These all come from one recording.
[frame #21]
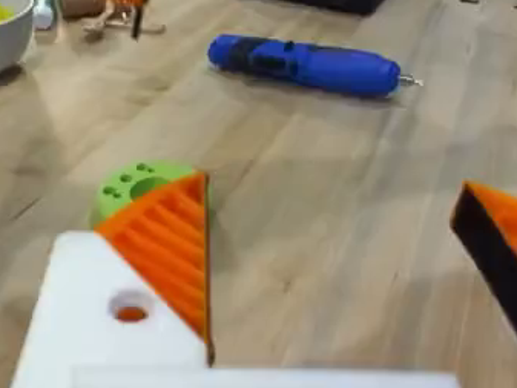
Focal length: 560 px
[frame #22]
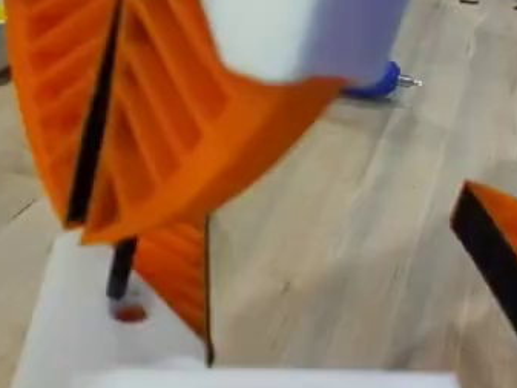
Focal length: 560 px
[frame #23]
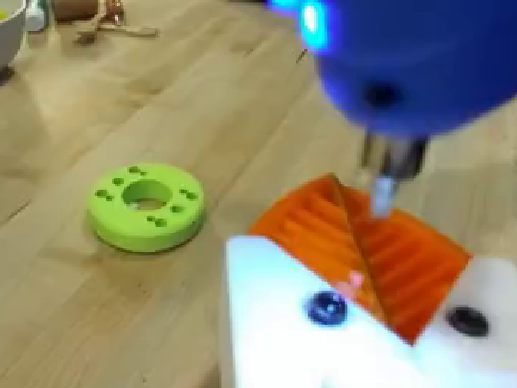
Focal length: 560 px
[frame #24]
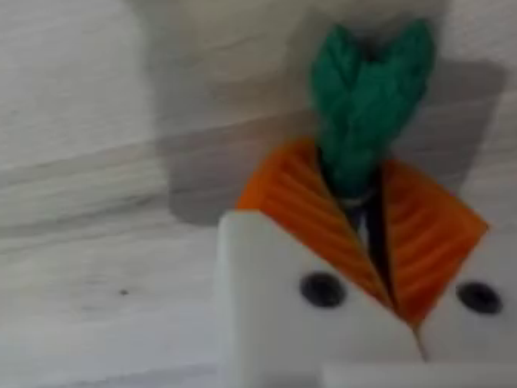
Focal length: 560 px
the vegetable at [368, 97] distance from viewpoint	176mm
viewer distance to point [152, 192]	195mm
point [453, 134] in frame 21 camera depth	553mm
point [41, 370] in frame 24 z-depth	246mm
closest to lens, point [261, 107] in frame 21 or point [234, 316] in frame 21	point [234, 316] in frame 21
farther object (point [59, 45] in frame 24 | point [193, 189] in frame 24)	point [193, 189] in frame 24
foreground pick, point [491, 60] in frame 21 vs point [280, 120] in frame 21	point [280, 120] in frame 21
